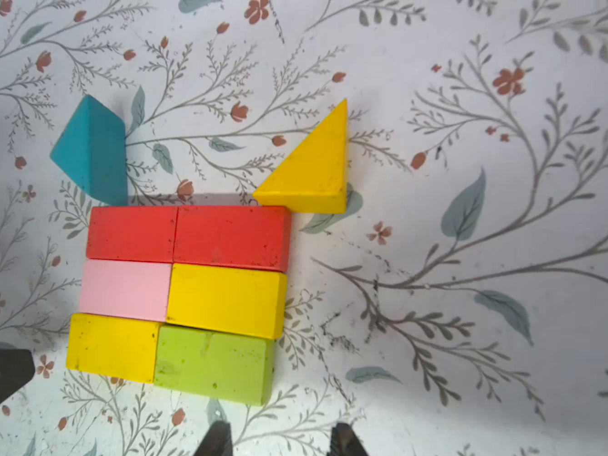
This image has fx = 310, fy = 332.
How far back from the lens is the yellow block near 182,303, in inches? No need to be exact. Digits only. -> 6
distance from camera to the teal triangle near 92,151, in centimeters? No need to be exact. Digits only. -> 17
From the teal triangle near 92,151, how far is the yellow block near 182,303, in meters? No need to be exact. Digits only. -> 0.10
